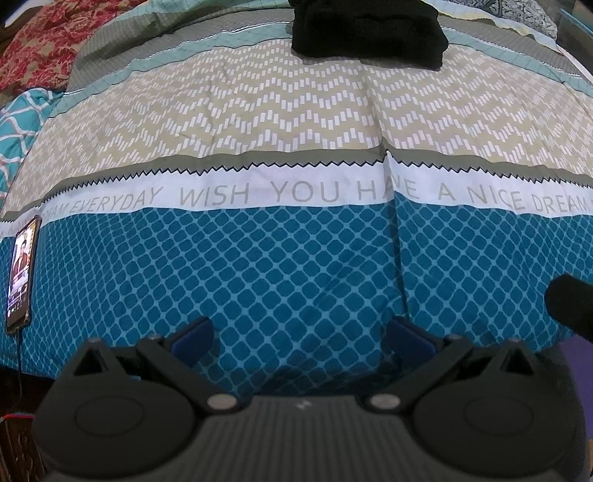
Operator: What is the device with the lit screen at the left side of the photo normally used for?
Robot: Communication and viewing media.
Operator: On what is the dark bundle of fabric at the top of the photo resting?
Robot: The dark bundle of fabric is resting on the patterned bedspread.
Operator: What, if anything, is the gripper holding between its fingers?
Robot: The gripper is not holding any object between its fingers.
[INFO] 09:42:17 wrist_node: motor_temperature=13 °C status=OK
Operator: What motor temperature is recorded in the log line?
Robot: 13 °C
Operator: From where this photo was taken, how far away is the spot located at x=366, y=29, in mm? Leave out the unit.
Robot: 254
